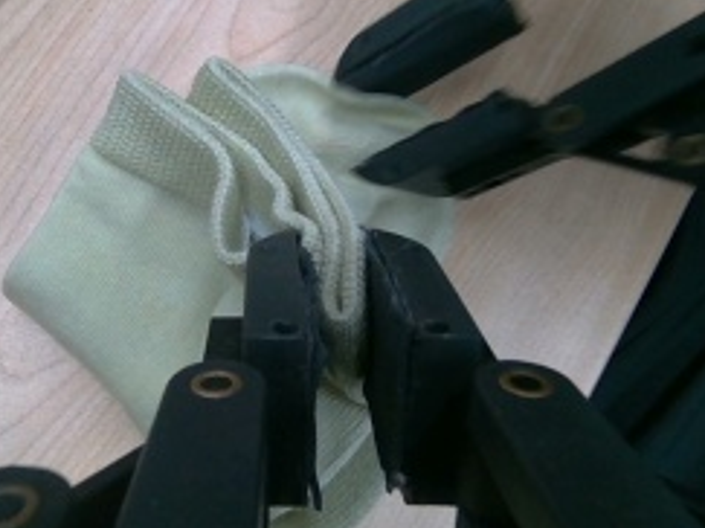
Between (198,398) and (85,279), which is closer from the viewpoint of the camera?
(198,398)

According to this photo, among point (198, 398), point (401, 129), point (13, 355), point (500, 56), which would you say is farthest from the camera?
point (500, 56)

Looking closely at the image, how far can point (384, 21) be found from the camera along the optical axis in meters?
0.145

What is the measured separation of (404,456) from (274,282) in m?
0.027

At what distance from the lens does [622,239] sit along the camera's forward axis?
0.628 ft

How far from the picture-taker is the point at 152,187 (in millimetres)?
112

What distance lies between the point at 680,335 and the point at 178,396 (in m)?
0.252

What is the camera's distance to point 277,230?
0.103 m

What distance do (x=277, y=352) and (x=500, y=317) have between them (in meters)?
0.113

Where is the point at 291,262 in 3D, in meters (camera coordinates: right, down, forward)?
(-0.009, 0.000, 0.090)

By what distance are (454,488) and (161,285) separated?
0.059m

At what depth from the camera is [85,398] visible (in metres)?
0.142

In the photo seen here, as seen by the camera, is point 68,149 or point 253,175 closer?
point 253,175

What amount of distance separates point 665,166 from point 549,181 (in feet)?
0.226

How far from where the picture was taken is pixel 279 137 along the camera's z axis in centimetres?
10.0

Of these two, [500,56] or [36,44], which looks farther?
[500,56]

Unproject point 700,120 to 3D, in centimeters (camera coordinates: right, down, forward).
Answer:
(5.8, -2.4, 11.4)

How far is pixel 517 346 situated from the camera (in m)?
0.176

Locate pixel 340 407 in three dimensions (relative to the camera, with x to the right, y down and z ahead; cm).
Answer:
(-0.2, 2.3, 10.1)

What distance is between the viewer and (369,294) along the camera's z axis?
9.5 cm

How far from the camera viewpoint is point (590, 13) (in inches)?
7.92

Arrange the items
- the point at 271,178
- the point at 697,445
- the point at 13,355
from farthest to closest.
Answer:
the point at 697,445, the point at 13,355, the point at 271,178
